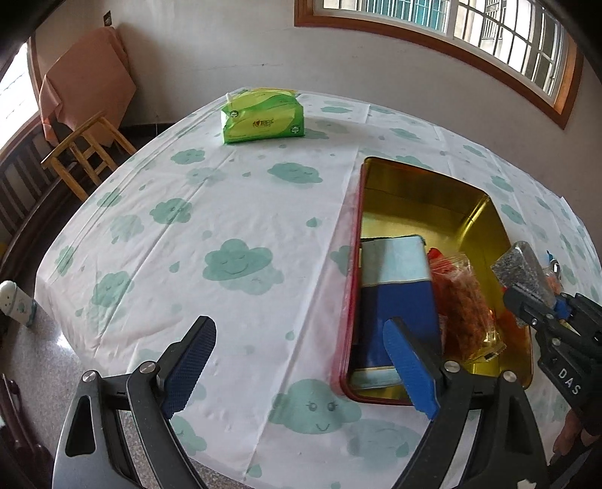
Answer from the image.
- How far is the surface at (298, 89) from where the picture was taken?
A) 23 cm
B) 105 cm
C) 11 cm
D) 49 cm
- B)
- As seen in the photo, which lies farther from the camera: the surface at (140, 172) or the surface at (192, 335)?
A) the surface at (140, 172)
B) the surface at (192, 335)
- A)
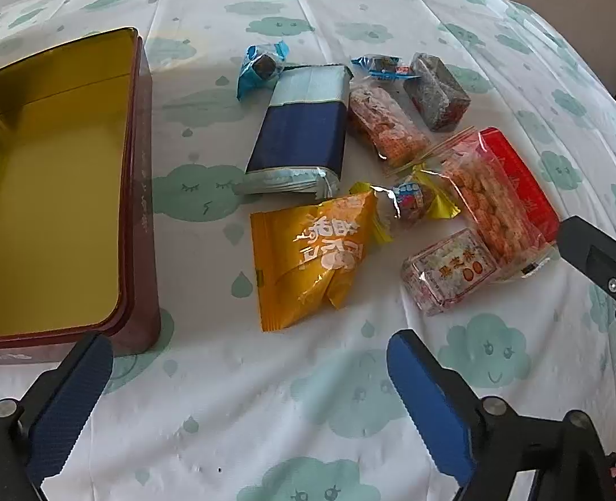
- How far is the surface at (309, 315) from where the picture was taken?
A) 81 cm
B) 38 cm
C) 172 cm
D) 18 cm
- D)
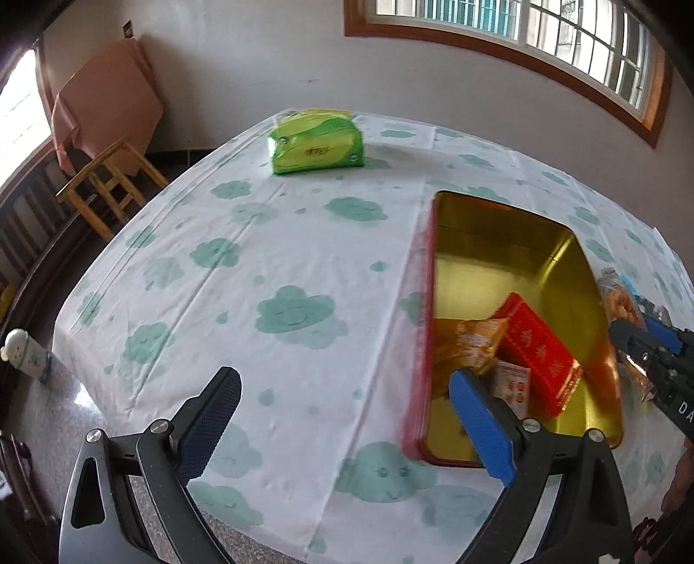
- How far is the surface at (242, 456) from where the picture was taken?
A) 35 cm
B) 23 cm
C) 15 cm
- C)
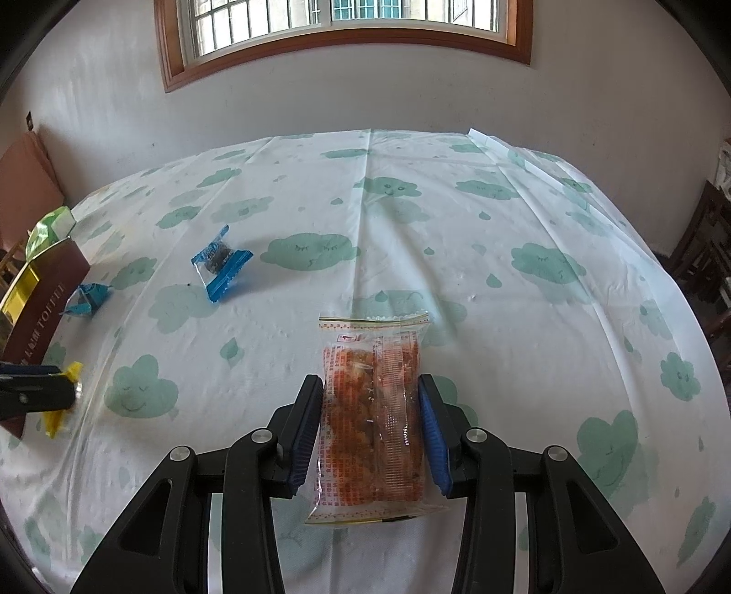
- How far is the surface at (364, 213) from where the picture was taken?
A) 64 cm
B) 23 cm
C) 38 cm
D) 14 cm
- B)
